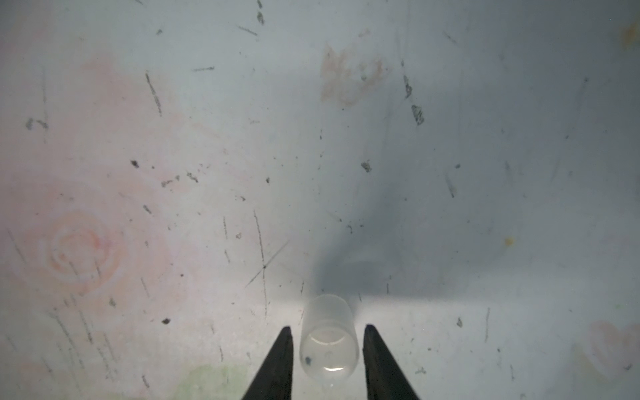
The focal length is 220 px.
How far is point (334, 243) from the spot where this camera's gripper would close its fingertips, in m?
0.039

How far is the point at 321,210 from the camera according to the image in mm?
109

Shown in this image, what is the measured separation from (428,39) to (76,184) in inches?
6.79

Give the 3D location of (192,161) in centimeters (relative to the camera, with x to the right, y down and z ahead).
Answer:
(-6.2, -2.1, 10.5)

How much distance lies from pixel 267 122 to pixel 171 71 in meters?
0.046

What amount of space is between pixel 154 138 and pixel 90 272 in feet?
0.227

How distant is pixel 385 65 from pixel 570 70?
0.086 m

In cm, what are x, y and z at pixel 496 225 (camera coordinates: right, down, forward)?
(8.5, 0.7, 11.2)

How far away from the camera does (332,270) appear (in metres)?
0.113

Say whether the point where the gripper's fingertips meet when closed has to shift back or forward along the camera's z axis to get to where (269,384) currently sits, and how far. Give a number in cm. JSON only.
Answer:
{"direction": "back", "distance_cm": 2.9}

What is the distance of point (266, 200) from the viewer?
108 millimetres

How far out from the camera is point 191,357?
11.6 cm

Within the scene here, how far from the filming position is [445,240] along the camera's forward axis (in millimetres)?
112

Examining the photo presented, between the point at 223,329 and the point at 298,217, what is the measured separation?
67 millimetres

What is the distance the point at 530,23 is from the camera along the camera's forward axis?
101 millimetres

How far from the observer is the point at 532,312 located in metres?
0.119

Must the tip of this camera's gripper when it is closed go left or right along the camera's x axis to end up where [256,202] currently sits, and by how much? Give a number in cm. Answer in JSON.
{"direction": "left", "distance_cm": 3.2}

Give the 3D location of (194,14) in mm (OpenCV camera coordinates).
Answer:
(-56, -79, 97)

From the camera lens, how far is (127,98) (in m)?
0.101

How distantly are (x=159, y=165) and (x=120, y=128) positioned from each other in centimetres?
2.2

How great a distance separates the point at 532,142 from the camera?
0.108 m

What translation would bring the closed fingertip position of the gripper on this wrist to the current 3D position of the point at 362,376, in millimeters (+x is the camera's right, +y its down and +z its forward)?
(21, 33, 26)
